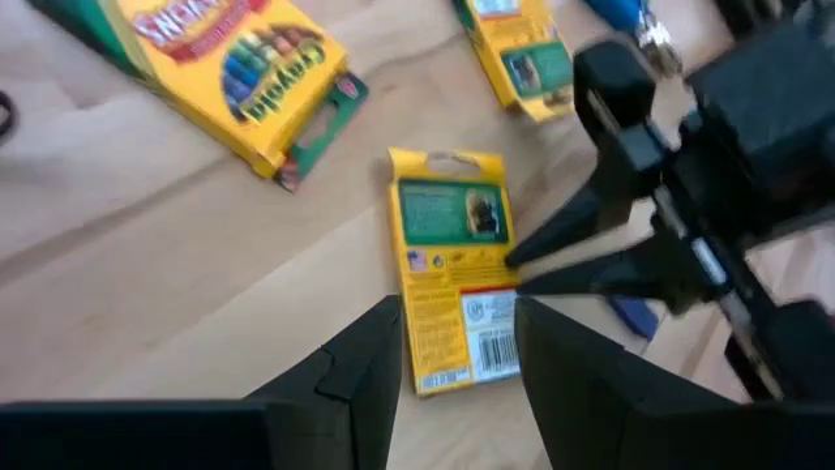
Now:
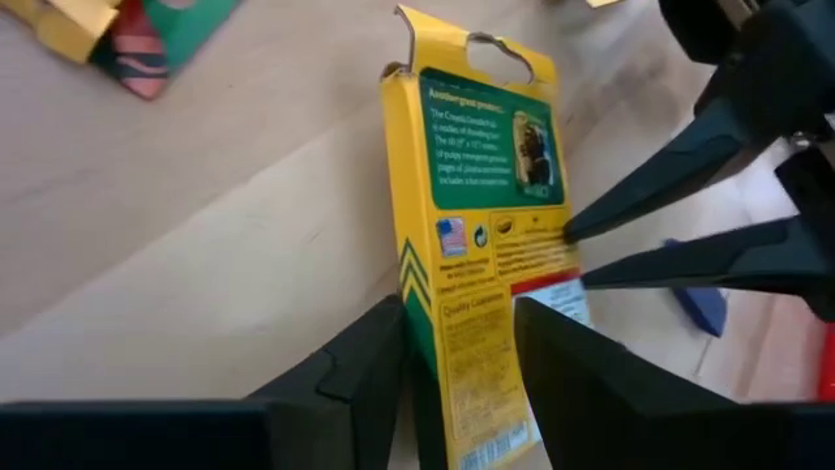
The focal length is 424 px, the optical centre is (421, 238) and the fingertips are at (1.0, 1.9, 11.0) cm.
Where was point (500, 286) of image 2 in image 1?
[452, 288]
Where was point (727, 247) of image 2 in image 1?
[589, 269]
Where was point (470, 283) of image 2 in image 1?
[430, 285]
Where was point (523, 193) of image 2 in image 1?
[472, 238]
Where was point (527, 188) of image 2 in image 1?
[476, 235]
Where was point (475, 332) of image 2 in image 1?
[433, 311]
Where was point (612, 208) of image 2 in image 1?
[532, 246]
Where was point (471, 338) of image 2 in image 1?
[430, 314]
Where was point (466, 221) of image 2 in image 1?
[427, 252]
